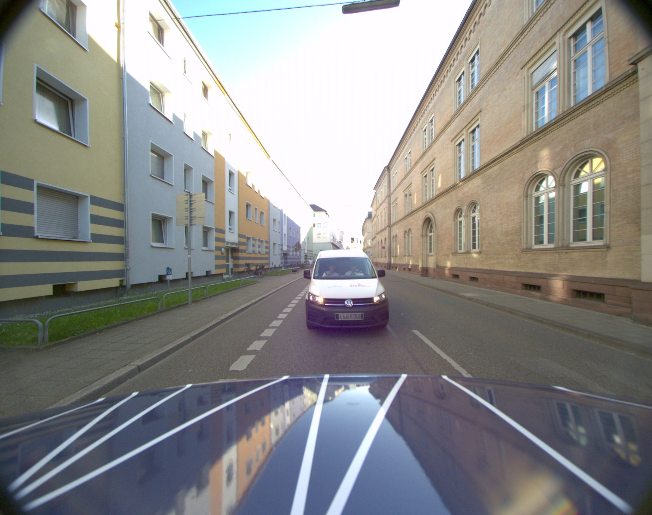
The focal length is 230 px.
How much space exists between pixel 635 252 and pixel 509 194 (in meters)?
4.74

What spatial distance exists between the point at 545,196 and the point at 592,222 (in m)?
1.83

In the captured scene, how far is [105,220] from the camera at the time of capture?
23.6ft

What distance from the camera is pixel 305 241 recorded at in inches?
1699

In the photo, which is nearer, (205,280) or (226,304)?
(226,304)

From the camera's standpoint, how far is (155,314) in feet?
20.5

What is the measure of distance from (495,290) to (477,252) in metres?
2.60

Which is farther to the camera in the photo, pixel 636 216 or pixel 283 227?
pixel 283 227

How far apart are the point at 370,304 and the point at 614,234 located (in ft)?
22.4

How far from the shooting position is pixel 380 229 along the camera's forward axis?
1446 inches

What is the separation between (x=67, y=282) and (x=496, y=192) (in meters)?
15.5

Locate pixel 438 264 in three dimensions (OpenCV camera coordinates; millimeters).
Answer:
(7917, 296, 16267)

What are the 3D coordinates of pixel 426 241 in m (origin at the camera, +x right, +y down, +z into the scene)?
(8.34, -1.54, 19.18)

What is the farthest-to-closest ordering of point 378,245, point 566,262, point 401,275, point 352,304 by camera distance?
point 378,245, point 401,275, point 566,262, point 352,304

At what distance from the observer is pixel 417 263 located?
67.5 feet

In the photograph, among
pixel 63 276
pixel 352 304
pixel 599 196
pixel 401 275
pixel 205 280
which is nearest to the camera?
pixel 352 304

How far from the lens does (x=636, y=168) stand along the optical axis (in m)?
5.44

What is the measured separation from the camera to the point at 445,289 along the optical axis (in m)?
11.9

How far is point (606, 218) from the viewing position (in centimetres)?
600

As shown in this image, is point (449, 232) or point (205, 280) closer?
point (205, 280)

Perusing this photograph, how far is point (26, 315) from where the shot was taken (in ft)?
17.7

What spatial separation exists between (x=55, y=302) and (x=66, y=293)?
0.28 metres

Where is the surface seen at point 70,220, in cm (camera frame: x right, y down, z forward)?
(-723, -111, 645)
